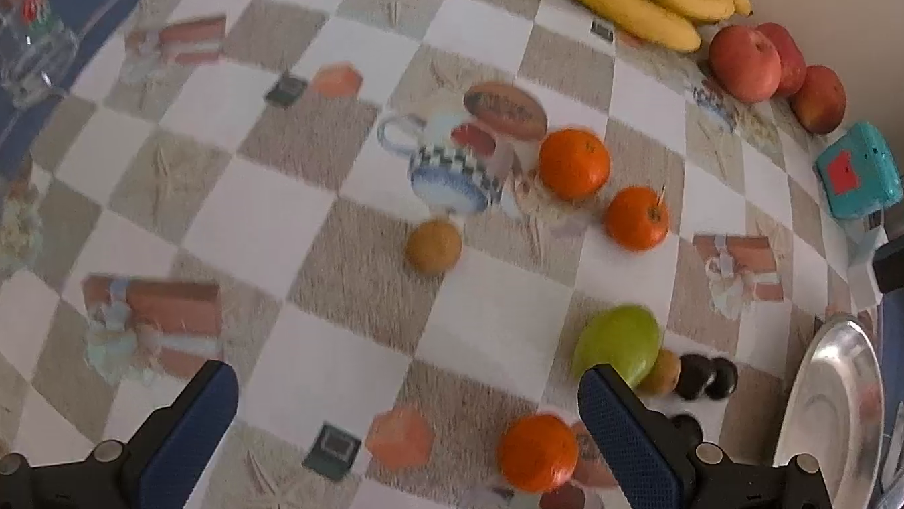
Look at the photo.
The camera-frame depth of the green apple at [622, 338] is 16.3 cm.
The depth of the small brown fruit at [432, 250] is 18.3 cm.
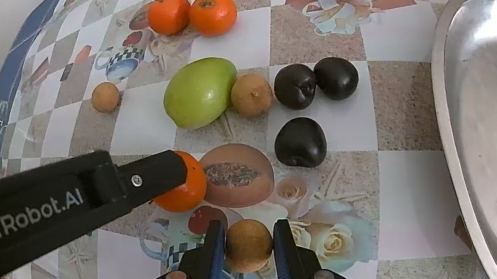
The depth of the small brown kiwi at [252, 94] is 14.7 cm.
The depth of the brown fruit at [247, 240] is 11.7 cm.
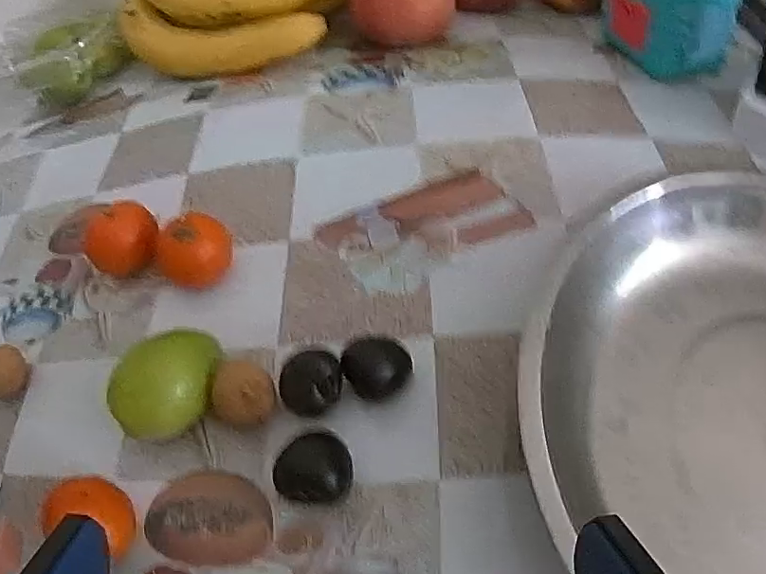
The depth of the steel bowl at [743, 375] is 19.9 cm.
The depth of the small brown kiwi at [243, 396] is 21.5 cm.
